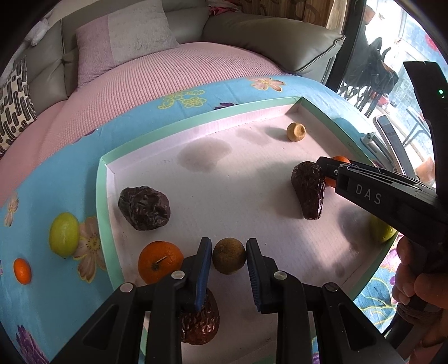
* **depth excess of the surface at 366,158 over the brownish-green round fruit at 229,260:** 5.7 cm
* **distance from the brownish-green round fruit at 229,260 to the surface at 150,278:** 5.7 cm
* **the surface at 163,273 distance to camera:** 10.2 cm
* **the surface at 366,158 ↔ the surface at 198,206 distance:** 21.7 cm
